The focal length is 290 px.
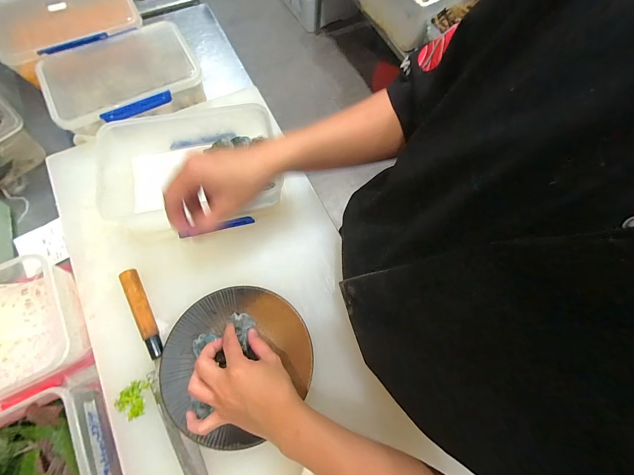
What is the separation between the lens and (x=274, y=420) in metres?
0.298

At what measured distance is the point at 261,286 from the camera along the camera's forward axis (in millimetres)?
425

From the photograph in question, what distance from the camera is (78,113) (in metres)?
0.474

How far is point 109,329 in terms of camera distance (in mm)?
414

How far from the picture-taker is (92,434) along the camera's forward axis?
35.3cm

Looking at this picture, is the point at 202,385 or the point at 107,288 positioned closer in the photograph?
the point at 202,385

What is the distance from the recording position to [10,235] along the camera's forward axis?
47.1cm

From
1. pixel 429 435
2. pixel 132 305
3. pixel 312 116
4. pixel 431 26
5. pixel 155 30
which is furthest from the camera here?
pixel 312 116

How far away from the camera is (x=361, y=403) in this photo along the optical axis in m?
0.408

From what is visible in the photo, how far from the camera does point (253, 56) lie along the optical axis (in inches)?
69.35

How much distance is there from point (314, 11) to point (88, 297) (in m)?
2.069

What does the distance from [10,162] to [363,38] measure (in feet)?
6.321

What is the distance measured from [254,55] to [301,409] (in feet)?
6.546

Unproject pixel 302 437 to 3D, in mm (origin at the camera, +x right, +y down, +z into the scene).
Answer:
(-15, 203, 290)

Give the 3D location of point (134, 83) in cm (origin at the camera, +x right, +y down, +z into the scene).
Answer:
(-32.2, -27.3, 50.5)

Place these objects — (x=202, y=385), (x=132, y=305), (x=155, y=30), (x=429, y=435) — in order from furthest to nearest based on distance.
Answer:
(x=155, y=30), (x=132, y=305), (x=202, y=385), (x=429, y=435)

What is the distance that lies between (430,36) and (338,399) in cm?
129.0

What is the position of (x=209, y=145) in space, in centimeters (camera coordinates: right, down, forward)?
(-18.9, -16.1, 49.9)

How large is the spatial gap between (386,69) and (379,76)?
5.0 centimetres

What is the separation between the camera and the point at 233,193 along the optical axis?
30.0 centimetres

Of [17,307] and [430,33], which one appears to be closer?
[17,307]

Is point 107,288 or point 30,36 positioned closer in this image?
point 107,288

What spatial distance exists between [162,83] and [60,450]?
1.823 ft
